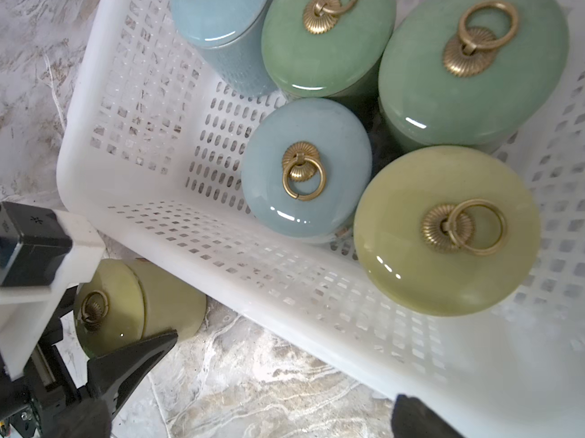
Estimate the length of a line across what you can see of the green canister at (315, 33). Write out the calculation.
Real size: about 7.4 cm
Edges: (265, 22), (384, 50)
Size in pixels = sqrt((384 - 265)^2 + (50 - 22)^2) = 122 px
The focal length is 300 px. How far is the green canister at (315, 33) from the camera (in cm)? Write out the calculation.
Distance from the camera = focal length * real size / size in pixels = 300 * 7.4 / 122 = 18.2 cm
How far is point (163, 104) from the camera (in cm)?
27.8
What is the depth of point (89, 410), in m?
0.087
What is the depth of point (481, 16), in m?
0.140
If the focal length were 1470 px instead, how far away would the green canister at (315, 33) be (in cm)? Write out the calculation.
Distance from the camera = focal length * real size / size in pixels = 1470 * 7.4 / 122 = 89.2 cm
